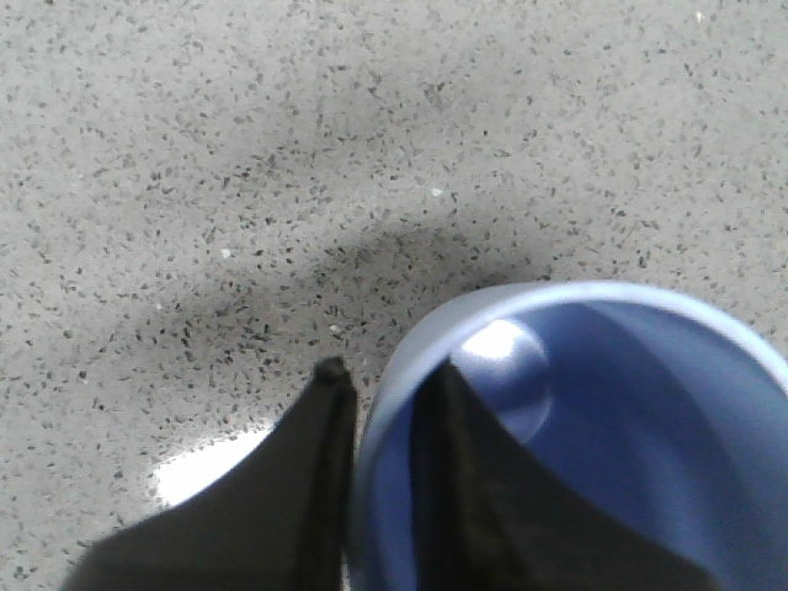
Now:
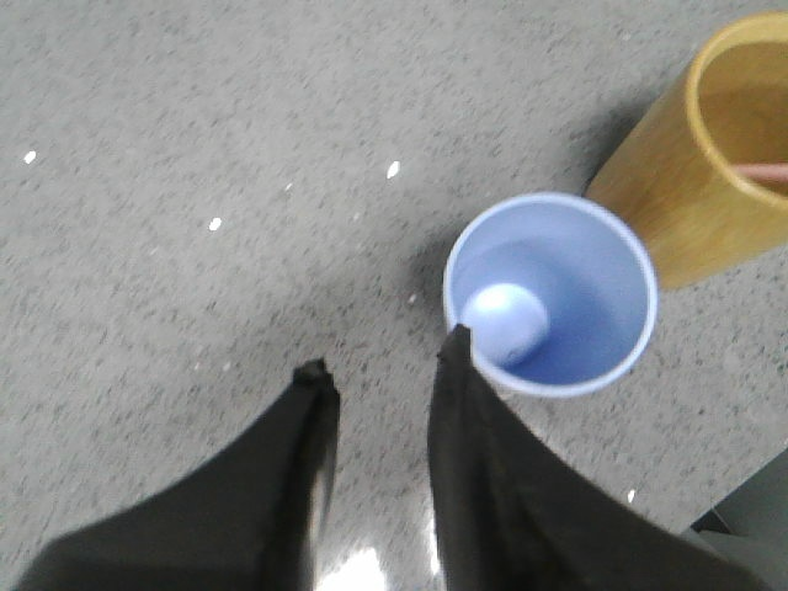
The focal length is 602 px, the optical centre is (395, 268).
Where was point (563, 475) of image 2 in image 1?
on the gripper
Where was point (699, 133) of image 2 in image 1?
out of view
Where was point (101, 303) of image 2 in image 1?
[264, 24]
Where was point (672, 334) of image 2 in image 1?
out of view
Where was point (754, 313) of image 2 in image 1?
out of view
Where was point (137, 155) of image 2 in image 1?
out of view
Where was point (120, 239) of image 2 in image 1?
out of view
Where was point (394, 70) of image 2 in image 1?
out of view
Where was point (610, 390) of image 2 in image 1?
out of view
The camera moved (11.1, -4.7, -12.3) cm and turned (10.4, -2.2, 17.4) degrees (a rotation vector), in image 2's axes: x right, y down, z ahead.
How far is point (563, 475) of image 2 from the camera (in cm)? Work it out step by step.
Same point in image 1: it moves with the camera, so can't triangulate
Depth ≈ 8.1 cm
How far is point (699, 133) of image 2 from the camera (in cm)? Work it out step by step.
Same point in image 1: out of view, so can't triangulate
Depth ≈ 21.1 cm
